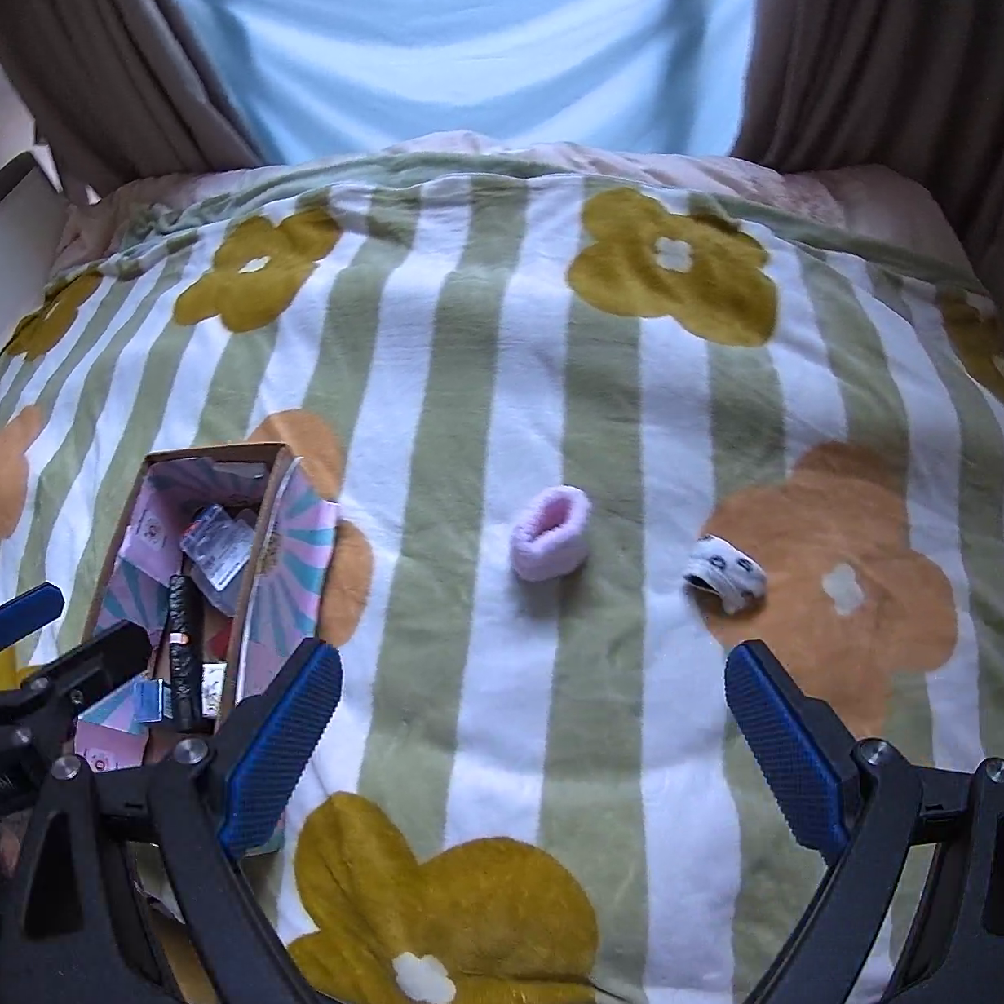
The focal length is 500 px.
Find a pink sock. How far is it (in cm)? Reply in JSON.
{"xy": [551, 533], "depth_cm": 37.3}
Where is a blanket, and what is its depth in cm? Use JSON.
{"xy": [448, 377], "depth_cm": 48.3}
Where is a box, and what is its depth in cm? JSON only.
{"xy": [260, 540], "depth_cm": 31.9}
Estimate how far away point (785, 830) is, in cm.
27.7
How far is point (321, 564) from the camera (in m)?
0.399
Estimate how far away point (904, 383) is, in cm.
39.0
